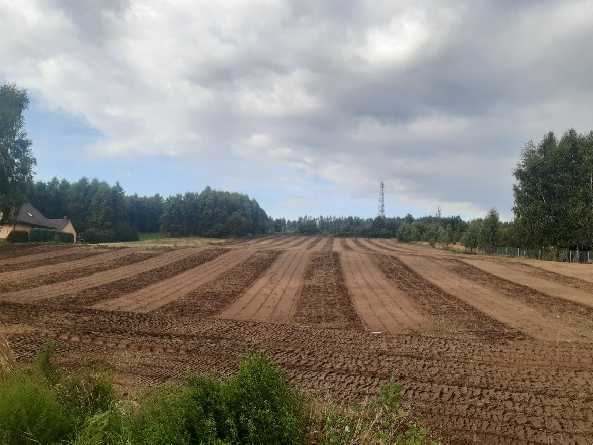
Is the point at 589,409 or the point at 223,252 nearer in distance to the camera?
the point at 589,409

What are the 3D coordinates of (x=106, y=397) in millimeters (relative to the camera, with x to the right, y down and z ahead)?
(-2254, 2071, 4098)

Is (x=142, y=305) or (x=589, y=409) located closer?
(x=589, y=409)

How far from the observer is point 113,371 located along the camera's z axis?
21.7 ft

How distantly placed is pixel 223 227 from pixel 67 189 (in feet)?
85.1

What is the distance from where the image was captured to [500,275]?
20500 mm

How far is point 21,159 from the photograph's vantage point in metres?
27.2

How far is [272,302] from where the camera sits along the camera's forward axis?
13.8 meters

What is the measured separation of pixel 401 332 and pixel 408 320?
159 centimetres

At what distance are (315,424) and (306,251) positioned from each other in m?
29.3

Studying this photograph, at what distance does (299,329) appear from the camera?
10.2 m

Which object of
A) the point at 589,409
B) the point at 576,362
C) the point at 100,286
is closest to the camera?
the point at 589,409

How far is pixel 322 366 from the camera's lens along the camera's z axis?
722cm

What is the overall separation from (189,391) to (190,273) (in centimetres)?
1785

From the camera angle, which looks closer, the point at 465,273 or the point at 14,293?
the point at 14,293

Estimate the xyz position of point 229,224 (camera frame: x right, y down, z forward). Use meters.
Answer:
(-12.62, 0.44, 64.94)

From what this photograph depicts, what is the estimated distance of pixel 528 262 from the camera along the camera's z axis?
25297 millimetres

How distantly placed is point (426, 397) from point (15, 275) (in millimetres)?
19744

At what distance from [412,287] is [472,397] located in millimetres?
11794

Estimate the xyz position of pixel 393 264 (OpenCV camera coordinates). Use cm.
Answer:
(705, 307, 2527)

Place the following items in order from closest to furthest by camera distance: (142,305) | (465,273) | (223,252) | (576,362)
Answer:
(576,362)
(142,305)
(465,273)
(223,252)

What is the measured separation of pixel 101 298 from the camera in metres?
13.4

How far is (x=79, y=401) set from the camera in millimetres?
3949
